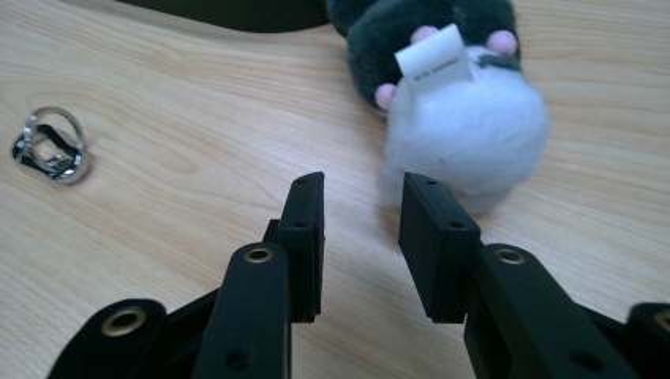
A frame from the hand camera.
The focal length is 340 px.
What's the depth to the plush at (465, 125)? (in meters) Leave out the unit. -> 0.099
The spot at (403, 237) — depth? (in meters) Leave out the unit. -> 0.096
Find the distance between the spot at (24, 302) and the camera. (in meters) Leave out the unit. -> 0.135
